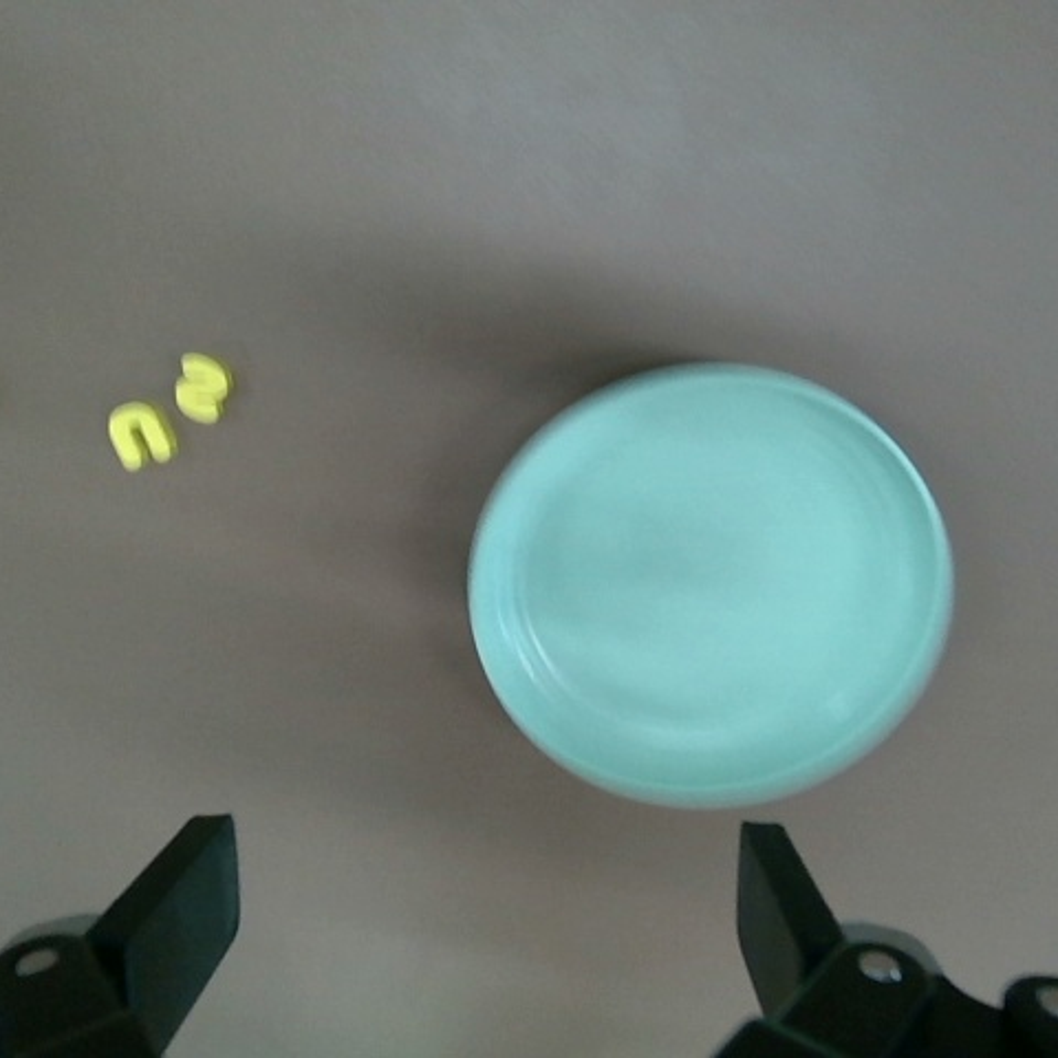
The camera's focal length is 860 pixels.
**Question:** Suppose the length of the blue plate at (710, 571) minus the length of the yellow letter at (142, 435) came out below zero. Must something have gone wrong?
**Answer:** yes

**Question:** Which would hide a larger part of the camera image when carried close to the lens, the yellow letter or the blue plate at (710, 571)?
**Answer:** the blue plate

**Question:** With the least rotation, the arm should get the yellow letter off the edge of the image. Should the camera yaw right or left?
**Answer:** right

